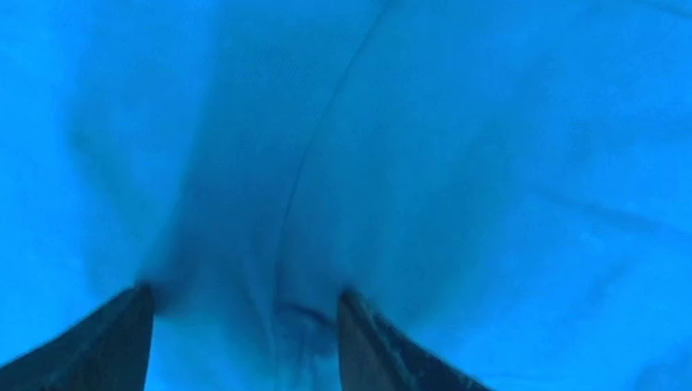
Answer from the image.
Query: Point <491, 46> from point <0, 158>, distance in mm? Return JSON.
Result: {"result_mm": 105}
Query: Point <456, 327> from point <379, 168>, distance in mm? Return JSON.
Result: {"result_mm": 50}
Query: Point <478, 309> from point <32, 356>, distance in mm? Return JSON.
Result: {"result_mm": 102}
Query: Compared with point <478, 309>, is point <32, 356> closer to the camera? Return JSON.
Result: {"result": true}
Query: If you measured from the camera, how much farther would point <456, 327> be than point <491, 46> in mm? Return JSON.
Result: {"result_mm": 35}
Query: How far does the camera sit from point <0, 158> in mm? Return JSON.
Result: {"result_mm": 124}
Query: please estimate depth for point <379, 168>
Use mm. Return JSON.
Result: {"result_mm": 131}
